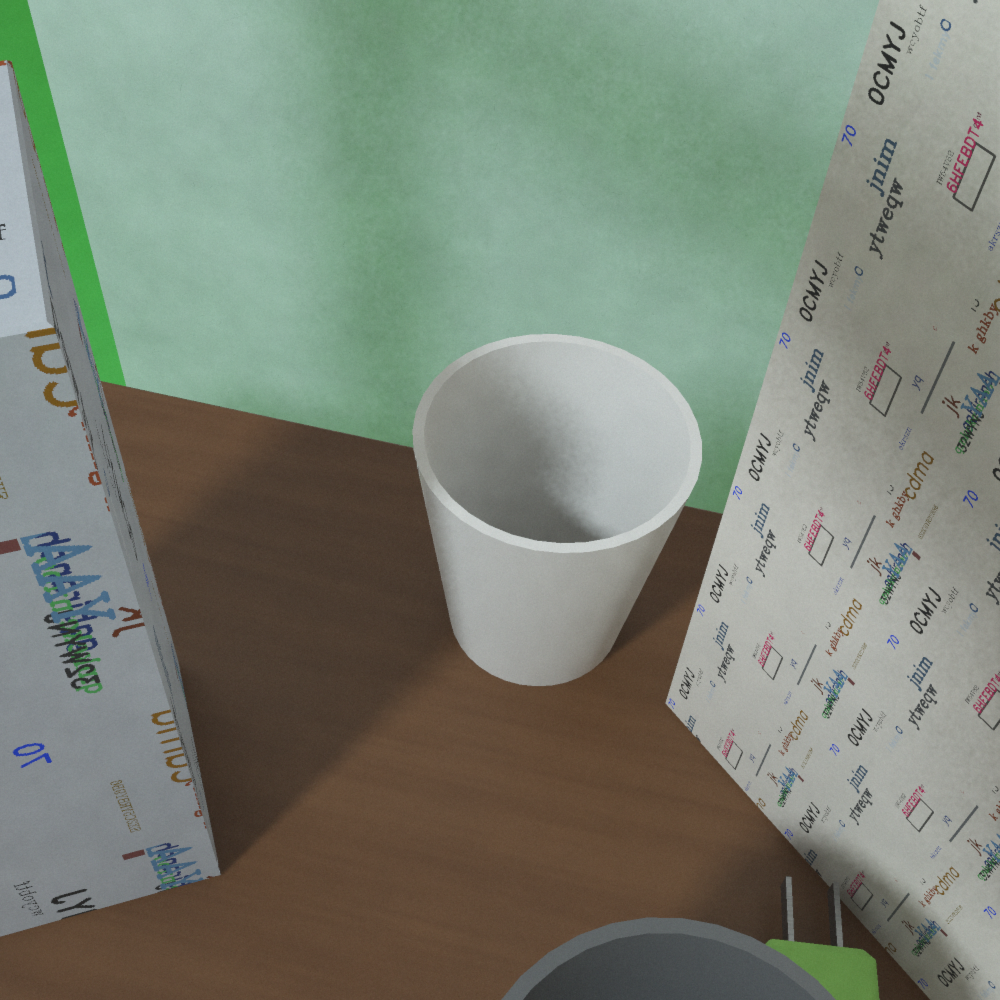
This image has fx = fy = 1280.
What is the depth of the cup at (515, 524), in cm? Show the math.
True span: about 9.9 cm
Edges: (458, 640), (606, 344)
Span in pixels = sqrt((606 - 458)^2 + (640 - 344)^2) = 331 px
Distance = focal length * true span / span in pixels = 1280 * 9.9 / 331 = 38.3 cm
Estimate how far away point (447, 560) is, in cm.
35.1
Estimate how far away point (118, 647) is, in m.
0.253
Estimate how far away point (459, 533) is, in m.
0.328
